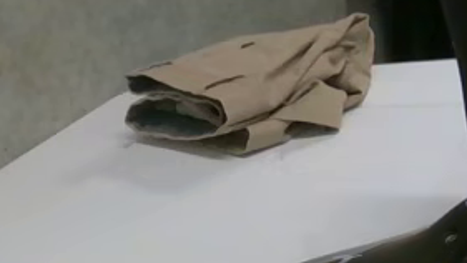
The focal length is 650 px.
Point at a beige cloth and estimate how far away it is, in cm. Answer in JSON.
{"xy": [240, 95], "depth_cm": 61.7}
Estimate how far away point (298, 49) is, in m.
0.67
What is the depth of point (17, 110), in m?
0.86
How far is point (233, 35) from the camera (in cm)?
127.1
